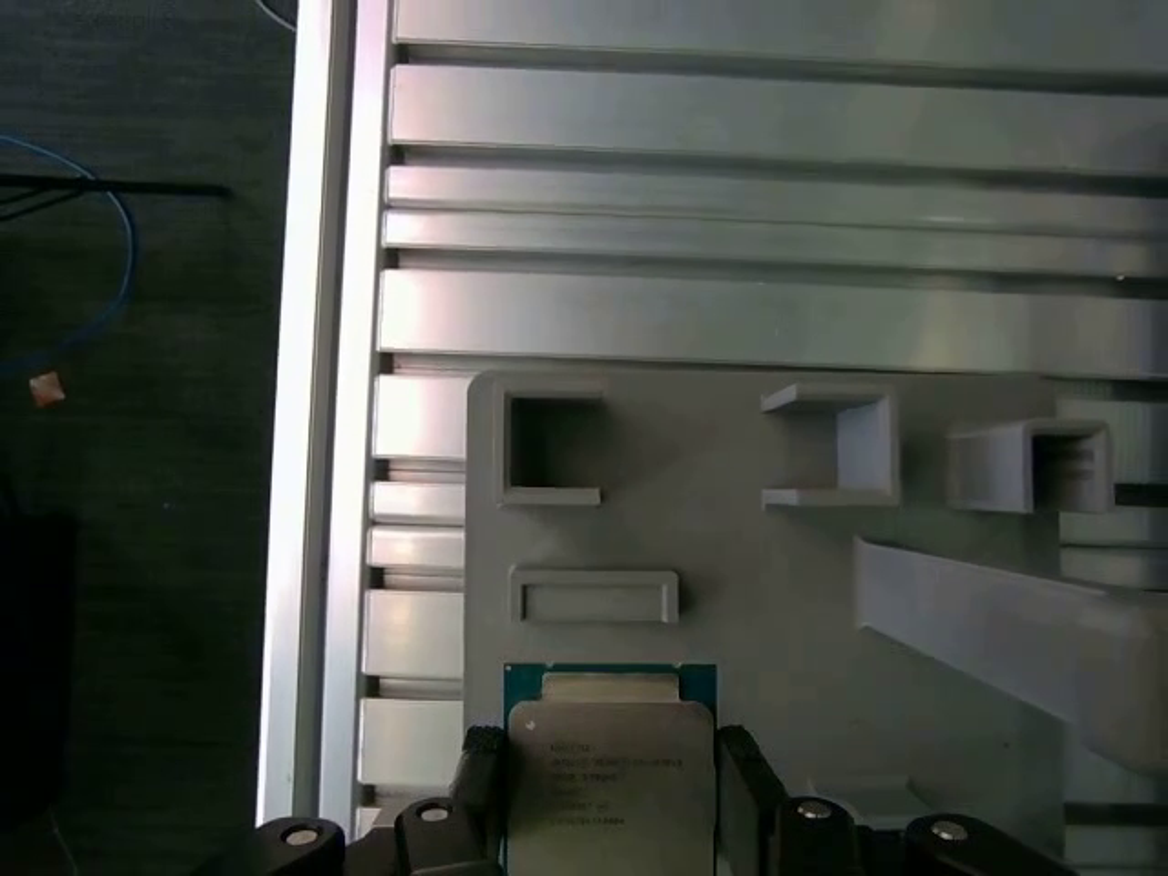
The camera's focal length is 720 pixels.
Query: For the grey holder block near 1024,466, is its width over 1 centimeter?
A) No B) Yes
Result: B
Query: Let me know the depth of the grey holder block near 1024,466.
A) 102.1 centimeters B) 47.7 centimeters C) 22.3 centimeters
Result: C
